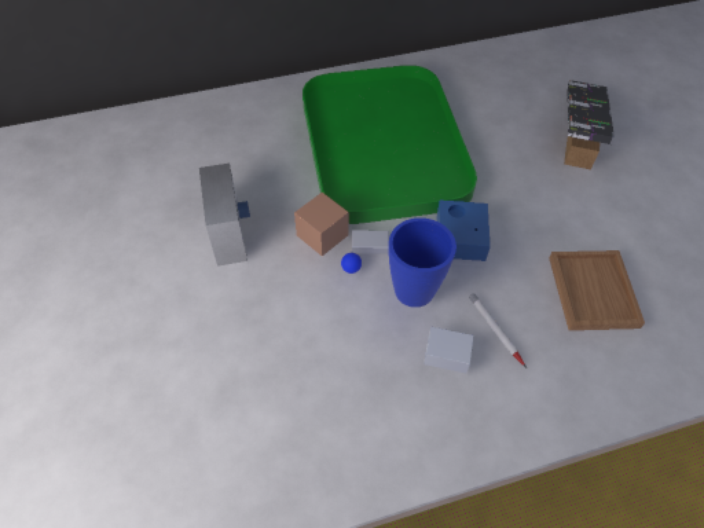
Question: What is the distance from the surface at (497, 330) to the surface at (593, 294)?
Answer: 147 mm

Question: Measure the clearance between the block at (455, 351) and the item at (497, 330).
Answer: 37 mm

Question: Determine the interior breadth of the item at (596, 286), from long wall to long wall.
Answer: 82 mm

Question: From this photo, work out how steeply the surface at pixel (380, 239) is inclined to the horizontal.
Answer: 1 deg

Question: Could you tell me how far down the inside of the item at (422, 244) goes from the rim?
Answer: 99 mm

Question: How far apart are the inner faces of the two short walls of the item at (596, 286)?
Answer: 103 mm

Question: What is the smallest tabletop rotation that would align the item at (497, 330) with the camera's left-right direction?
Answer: 62 deg

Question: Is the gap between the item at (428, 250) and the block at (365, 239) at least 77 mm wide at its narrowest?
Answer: nope

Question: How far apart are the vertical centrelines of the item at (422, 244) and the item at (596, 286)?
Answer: 240 mm

